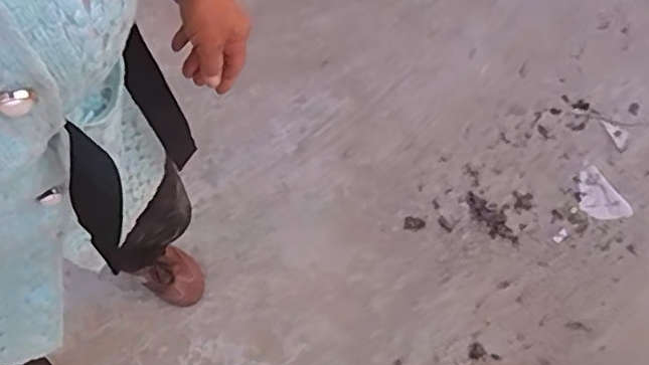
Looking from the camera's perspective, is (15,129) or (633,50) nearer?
(15,129)

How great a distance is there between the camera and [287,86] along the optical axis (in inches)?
55.45

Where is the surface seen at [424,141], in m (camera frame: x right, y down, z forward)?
(0.198, -0.080, 1.382)

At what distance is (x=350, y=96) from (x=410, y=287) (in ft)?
1.55

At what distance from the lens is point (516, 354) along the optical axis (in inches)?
46.79

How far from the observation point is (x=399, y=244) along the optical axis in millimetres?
1259

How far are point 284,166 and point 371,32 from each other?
0.42 meters

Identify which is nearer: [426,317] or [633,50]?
[426,317]

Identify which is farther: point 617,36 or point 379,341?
point 617,36

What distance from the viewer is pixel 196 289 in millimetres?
1153

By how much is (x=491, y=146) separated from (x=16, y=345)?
41.61 inches

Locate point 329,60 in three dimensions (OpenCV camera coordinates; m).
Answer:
(0.002, -0.271, 1.508)

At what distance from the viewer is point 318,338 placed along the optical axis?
116.4cm

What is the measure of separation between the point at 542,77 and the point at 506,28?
0.532ft

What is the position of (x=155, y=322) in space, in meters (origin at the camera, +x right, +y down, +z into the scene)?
(-0.312, 0.257, 1.126)

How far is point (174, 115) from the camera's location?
0.58 meters

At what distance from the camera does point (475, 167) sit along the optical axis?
4.451ft

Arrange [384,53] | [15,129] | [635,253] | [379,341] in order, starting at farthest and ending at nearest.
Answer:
[384,53] > [635,253] > [379,341] > [15,129]

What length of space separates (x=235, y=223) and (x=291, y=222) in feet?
0.36

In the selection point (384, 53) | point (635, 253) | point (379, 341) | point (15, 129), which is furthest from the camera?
point (384, 53)

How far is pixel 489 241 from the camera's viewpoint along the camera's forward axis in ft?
4.20

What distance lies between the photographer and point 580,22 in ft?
4.88

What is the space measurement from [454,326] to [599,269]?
12.05 inches
